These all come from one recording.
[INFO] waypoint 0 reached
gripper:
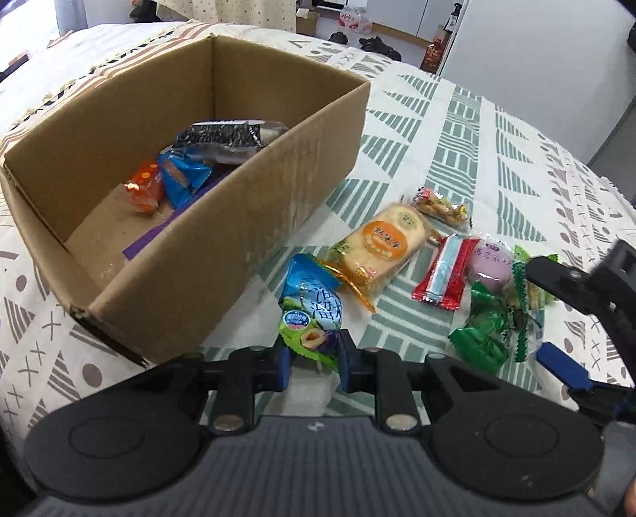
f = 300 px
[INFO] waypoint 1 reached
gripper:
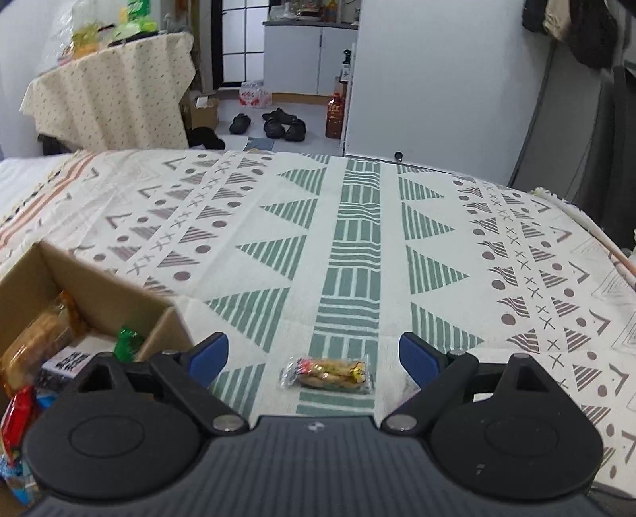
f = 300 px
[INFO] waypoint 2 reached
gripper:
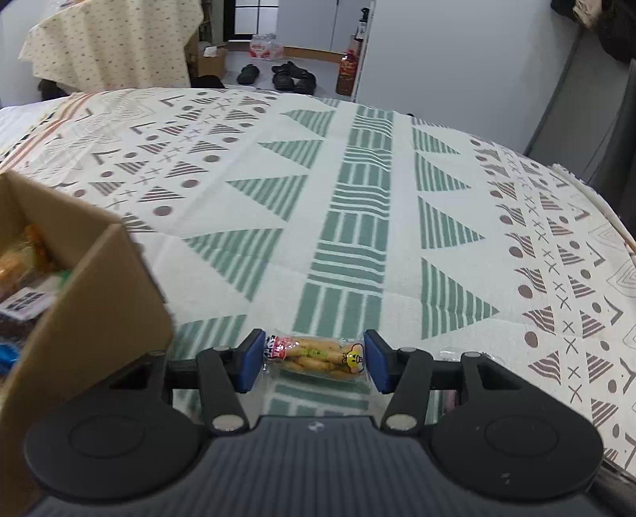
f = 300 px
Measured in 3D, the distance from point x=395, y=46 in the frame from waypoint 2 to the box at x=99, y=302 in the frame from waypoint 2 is 1.42 metres.
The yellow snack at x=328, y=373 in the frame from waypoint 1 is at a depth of 0.19 metres.
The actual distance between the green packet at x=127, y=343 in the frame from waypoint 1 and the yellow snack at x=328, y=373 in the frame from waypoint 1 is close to 0.13 metres.
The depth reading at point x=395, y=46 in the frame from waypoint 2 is 1.02 metres.
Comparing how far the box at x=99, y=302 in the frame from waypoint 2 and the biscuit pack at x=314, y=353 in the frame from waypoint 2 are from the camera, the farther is the biscuit pack.
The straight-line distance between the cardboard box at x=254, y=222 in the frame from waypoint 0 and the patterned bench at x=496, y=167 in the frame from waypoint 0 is 0.32 metres.
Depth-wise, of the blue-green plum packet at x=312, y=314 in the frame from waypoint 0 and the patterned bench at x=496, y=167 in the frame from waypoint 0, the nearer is the blue-green plum packet.
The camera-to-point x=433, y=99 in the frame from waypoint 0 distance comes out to 0.38 metres.
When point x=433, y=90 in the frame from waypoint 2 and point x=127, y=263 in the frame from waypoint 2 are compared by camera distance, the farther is point x=433, y=90 in the frame from waypoint 2.
